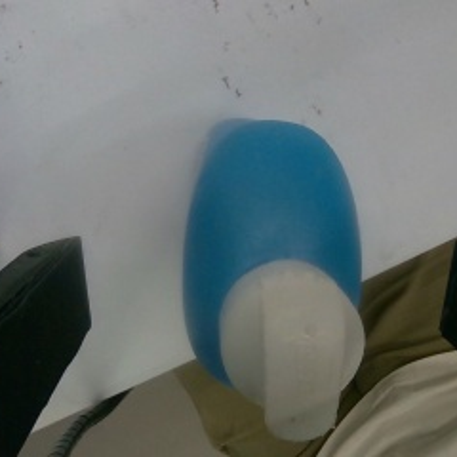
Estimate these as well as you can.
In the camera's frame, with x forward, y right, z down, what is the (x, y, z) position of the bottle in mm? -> (103, 12, 5)
